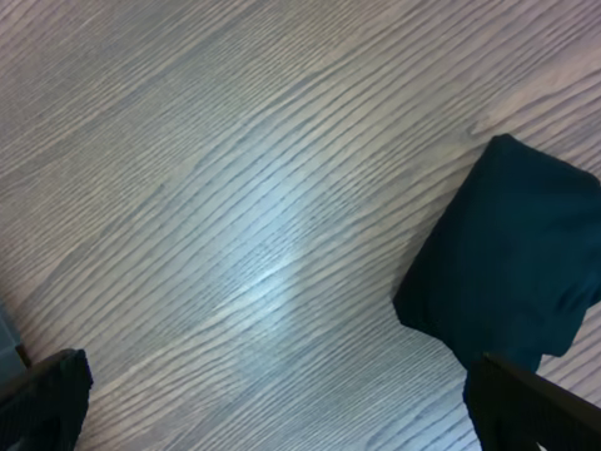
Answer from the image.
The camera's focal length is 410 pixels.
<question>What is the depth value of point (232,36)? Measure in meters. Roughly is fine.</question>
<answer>I'd estimate 0.36 m.</answer>
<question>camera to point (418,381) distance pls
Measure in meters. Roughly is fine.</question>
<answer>The camera is 0.35 m from point (418,381).</answer>
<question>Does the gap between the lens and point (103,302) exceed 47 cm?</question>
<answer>no</answer>
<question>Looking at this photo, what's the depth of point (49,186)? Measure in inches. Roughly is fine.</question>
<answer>Estimated at 14 in.</answer>
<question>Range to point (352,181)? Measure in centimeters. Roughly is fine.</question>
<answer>The depth is 36 cm.</answer>
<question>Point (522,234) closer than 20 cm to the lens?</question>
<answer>no</answer>
